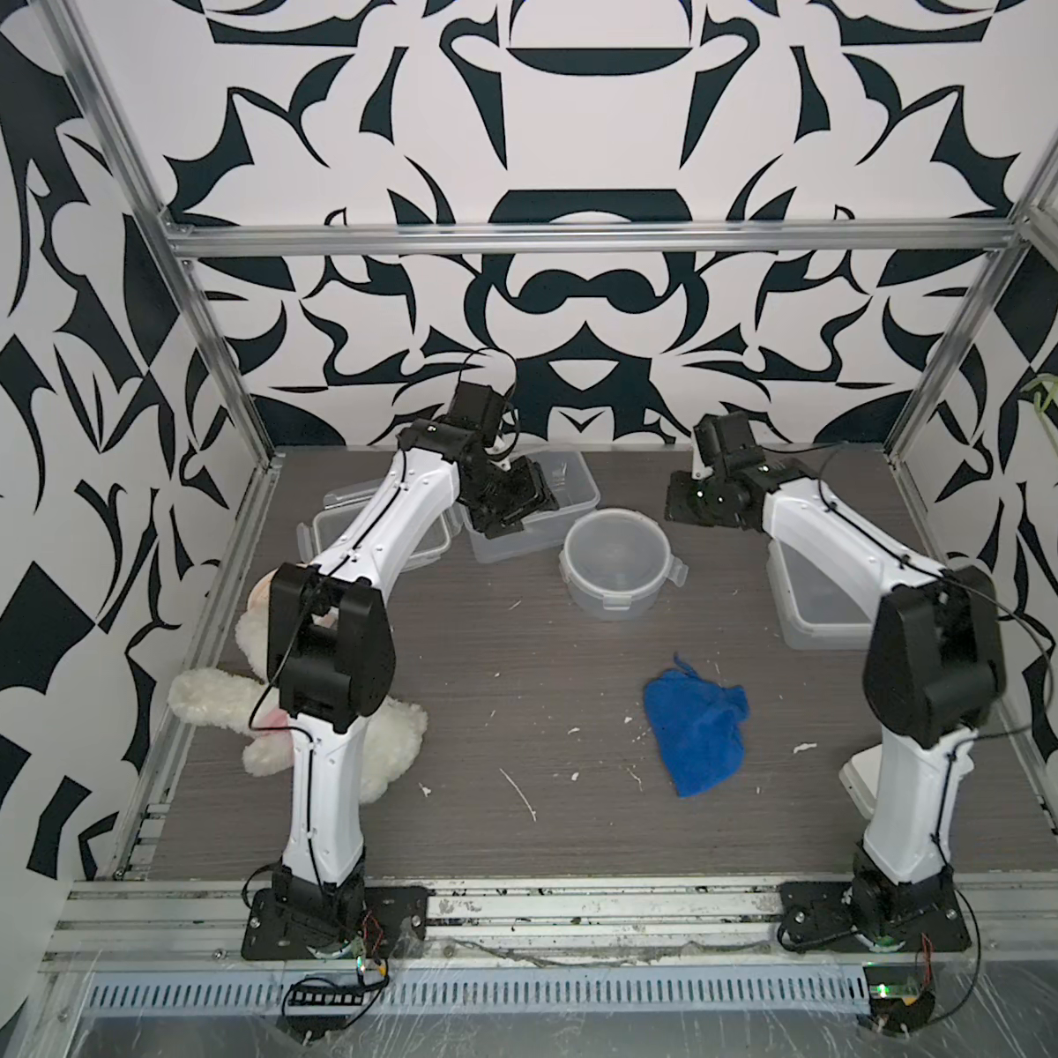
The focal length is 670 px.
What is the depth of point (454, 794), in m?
0.850
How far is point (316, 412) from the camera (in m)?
1.212
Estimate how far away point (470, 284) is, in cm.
102.3
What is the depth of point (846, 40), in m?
0.775
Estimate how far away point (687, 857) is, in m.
0.803
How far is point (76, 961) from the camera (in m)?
0.730
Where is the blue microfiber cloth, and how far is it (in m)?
(699, 720), 0.859 m
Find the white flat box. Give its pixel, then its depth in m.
(863, 779), 0.809 m
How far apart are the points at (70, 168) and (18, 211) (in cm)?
11.8
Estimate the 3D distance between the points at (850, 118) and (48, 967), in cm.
135.9
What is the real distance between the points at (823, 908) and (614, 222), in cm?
90.7
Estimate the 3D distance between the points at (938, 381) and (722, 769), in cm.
75.6
